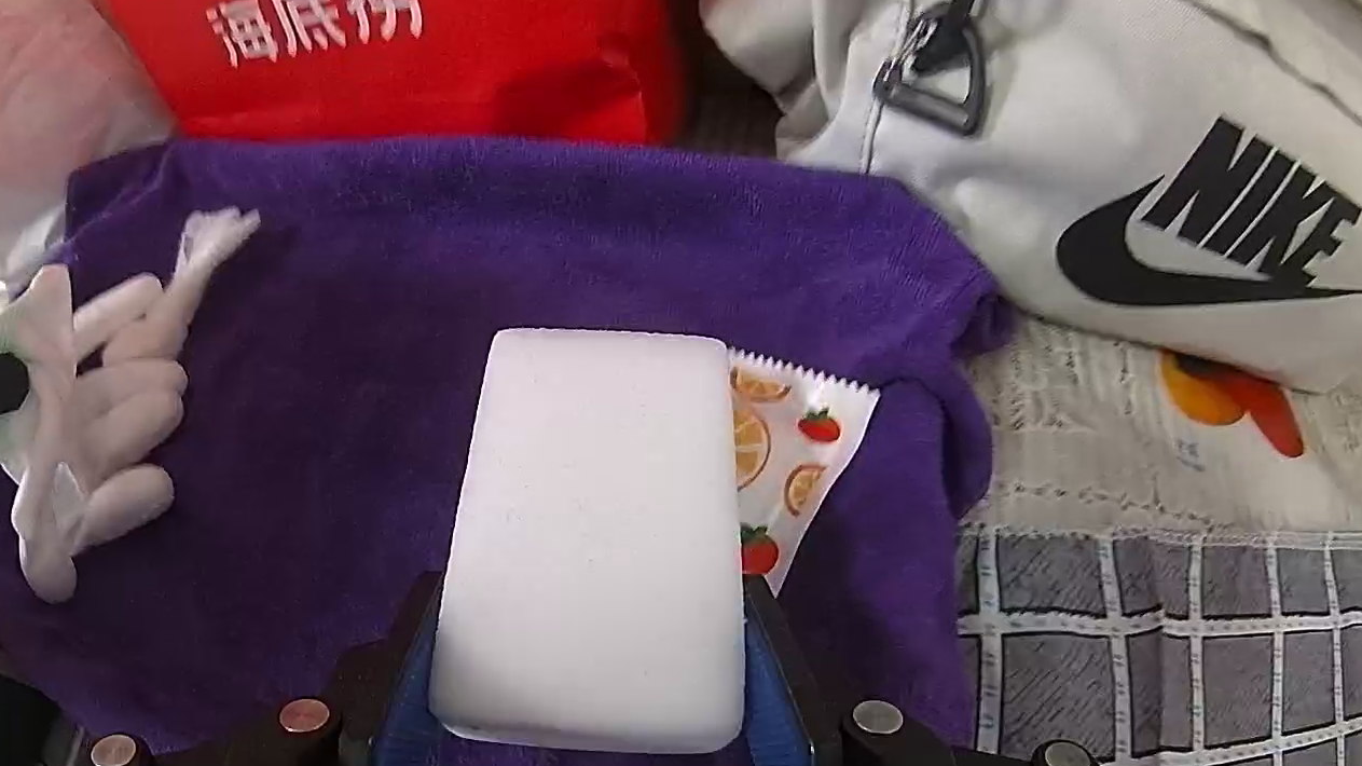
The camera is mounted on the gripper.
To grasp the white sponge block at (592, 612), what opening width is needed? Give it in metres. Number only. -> 0.049
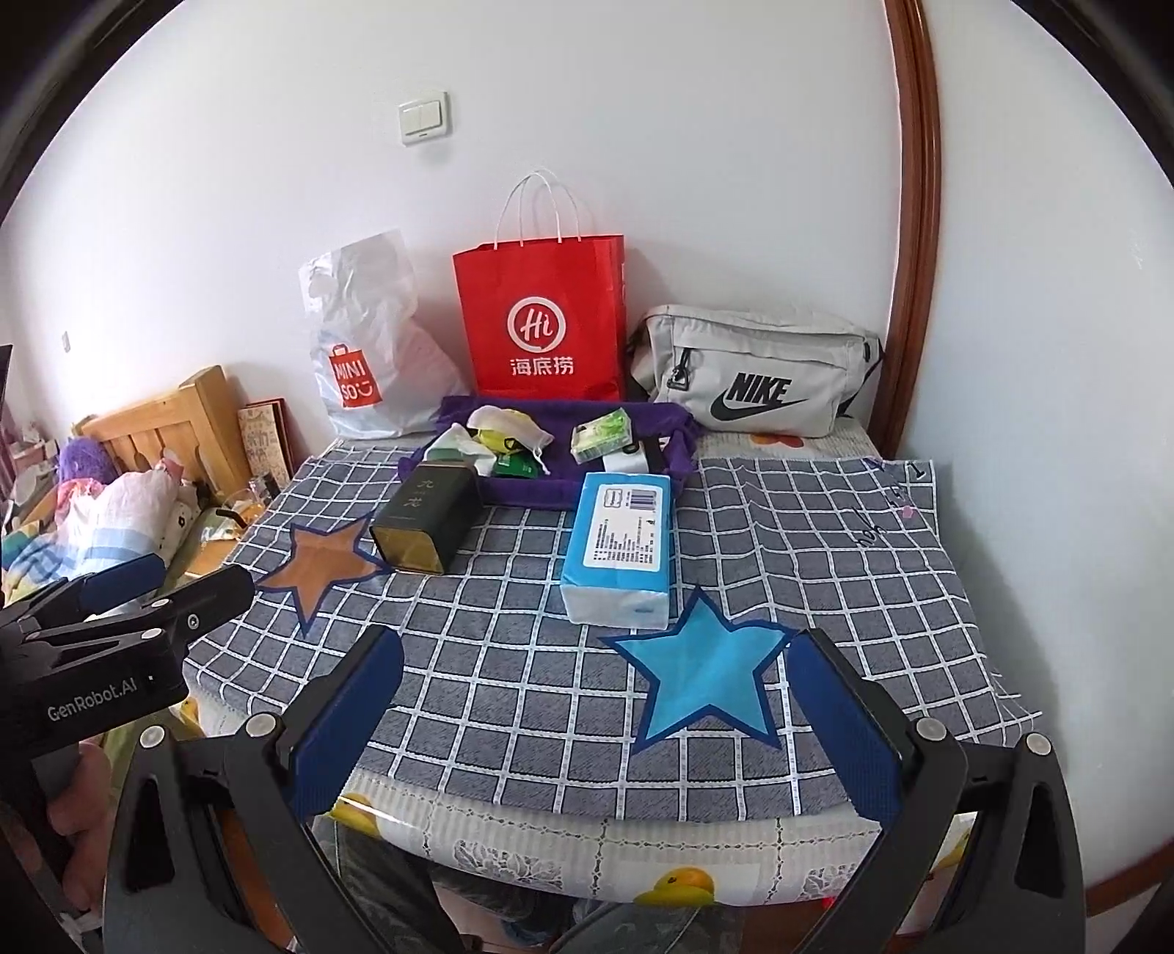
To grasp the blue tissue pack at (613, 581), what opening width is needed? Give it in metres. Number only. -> 0.088
